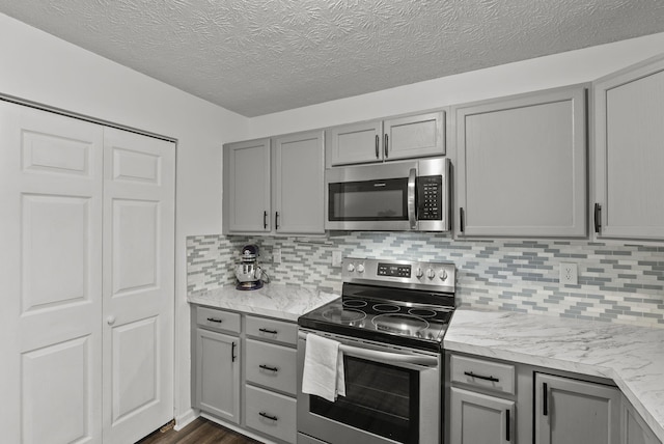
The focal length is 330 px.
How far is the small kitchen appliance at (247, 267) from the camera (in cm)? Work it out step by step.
Edge pixels: (246, 245), (250, 290)
Real span ~ 36.7 cm
Span in pixels = sqrt((250 - 246)**2 + (290 - 245)**2) = 45 px
Depth = focal length * real span / span in pixels = 330 * 36.7 / 45 = 269.1 cm
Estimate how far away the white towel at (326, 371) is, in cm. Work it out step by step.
Edge pixels: (328, 338), (322, 398)
Real span ~ 32.9 cm
Span in pixels = sqrt((328 - 322)**2 + (398 - 338)**2) = 60 px
Depth = focal length * real span / span in pixels = 330 * 32.9 / 60 = 180.9 cm
